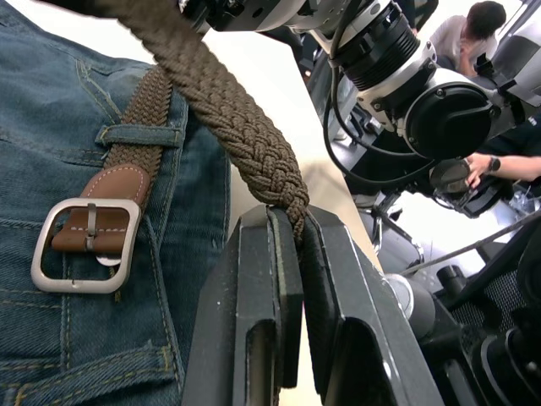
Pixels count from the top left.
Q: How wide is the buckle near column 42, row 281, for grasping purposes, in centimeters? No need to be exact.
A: About 4 cm across.
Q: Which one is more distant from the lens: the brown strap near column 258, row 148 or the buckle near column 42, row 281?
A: The buckle is further.
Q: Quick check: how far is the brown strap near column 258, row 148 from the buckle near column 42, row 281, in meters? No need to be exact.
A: ~0.11 m
